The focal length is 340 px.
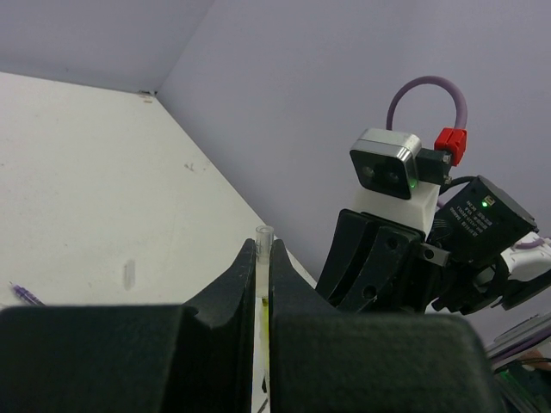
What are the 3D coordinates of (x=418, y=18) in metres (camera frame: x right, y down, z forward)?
(0.275, -0.380, 0.662)

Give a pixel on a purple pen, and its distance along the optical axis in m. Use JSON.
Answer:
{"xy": [26, 295], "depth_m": 0.360}

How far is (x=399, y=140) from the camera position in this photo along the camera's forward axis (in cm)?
20.9

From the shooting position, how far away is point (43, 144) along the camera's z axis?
1.730 feet

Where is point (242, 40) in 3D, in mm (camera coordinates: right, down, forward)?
(-96, -418, 829)

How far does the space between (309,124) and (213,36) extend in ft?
1.150

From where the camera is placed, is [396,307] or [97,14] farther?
[97,14]

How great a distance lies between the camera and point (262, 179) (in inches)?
34.07

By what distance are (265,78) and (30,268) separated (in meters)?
0.635

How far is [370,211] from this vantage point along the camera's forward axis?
24.0cm

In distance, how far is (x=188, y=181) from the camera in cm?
73.3

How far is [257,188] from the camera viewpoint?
874mm

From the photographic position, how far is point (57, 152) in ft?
1.761

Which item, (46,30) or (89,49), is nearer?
(46,30)

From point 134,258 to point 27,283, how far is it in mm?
142

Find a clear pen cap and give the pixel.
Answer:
[263, 234]

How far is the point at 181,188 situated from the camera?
0.695 meters

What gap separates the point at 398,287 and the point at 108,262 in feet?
1.318
